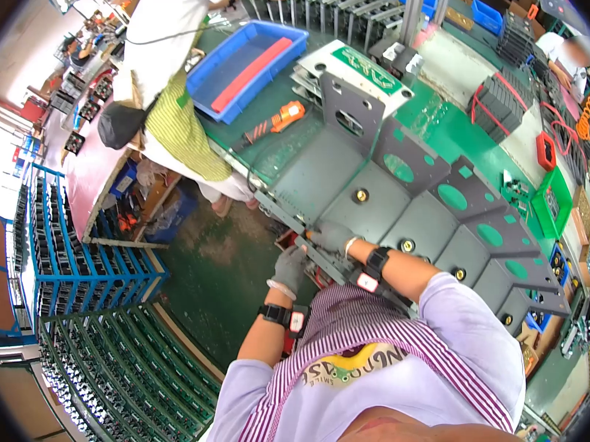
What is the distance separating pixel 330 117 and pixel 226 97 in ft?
1.013

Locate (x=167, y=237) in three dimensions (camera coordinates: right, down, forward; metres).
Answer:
(-0.884, 0.115, 1.393)

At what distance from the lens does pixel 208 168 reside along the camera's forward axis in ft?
2.455

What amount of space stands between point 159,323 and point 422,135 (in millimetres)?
1703

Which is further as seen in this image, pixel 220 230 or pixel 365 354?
pixel 220 230

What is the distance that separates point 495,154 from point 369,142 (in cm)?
47.0

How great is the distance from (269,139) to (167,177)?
84.0cm

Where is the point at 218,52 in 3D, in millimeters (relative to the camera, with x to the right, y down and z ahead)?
(-294, -643, 649)

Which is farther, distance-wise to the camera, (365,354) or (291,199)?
(291,199)

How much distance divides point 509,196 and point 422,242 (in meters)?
0.362

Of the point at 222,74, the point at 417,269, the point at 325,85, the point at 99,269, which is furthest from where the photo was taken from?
the point at 99,269

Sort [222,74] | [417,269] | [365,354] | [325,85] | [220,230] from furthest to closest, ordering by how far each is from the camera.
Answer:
[220,230], [222,74], [325,85], [417,269], [365,354]

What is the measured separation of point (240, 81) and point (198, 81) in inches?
9.93

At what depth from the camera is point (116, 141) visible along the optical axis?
478 mm

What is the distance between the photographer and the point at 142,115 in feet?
1.550

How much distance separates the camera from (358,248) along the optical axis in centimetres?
42.5

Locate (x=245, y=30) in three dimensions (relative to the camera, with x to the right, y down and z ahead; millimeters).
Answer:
(-199, -747, 636)

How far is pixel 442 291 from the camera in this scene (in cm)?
26.8

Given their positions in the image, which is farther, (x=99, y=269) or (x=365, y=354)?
(x=99, y=269)

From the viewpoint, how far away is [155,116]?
49.4 cm

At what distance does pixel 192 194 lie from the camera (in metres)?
1.436

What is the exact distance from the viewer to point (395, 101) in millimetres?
437

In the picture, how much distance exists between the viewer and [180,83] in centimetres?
51.0
